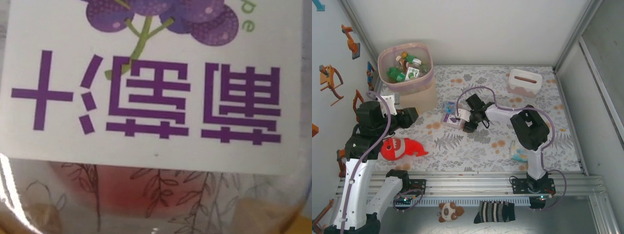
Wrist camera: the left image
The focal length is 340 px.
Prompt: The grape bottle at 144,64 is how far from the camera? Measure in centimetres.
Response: 5.7 centimetres.

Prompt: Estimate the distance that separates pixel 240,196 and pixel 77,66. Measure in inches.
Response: 1.5 inches.

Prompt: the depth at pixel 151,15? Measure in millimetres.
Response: 58 millimetres.

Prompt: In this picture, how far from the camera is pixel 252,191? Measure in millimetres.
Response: 62 millimetres.

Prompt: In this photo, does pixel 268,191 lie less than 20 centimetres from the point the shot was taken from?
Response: Yes.

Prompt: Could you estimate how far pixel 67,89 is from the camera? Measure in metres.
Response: 0.056 metres.

